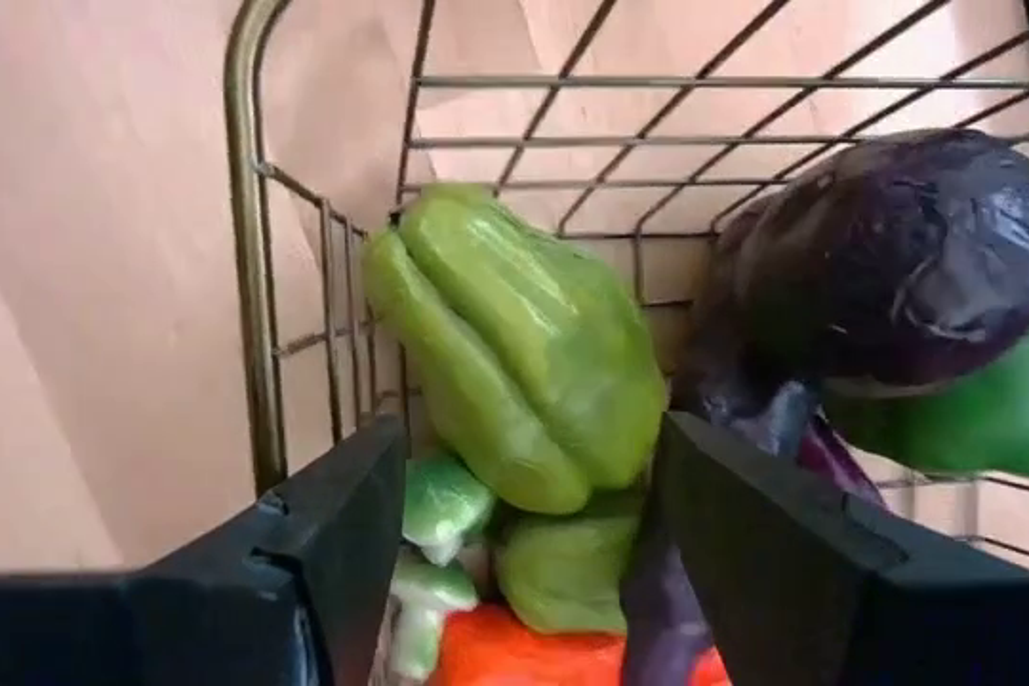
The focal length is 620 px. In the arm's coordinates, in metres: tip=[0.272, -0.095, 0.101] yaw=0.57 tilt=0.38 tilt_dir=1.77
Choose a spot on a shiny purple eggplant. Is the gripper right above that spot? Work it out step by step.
Shiny purple eggplant: at (906, 250)
Spot straight below the gripper: (480, 412)
Error right in the image ≈ 0.089 m
Error up in the image ≈ 0.039 m
Image right, in the arm's axes = (cos(yaw), sin(yaw)) = (cos(0.57), sin(0.57)) = (0.842, 0.540)
Image up, in the arm's axes = (-sin(yaw), cos(yaw)) = (-0.540, 0.842)
Move = error right · image right + error up · image up = 0.089 · (0.842, 0.540) + 0.039 · (-0.540, 0.842) = (0.054, 0.081) m
New position = tip + move = (0.272, -0.095) + (0.054, 0.081) = (0.326, -0.014) m
Length of the move = √(0.054² + 0.081²) = 0.097 m
Lined up (within 0.02 m)? 0.097 ≥ 0.02, so no
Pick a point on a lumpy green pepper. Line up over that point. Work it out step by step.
Lumpy green pepper: at (515, 343)
Spot straight below the gripper: (480, 412)
Error right in the image ≈ 0.008 m
Error up in the image ≈ 0.018 m
Image right, in the arm's axes = (cos(yaw), sin(yaw)) = (cos(0.57), sin(0.57)) = (0.842, 0.540)
Image up, in the arm's axes = (-sin(yaw), cos(yaw)) = (-0.540, 0.842)
Move = error right · image right + error up · image up = 0.008 · (0.842, 0.540) + 0.018 · (-0.540, 0.842) = (-0.003, 0.019) m
New position = tip + move = (0.272, -0.095) + (-0.003, 0.019) = (0.269, -0.076) m
Length of the move = √((-0.003)² + 0.019²) = 0.019 m
Lined up already (within 0.02 m)? 0.019 < 0.02, so yes
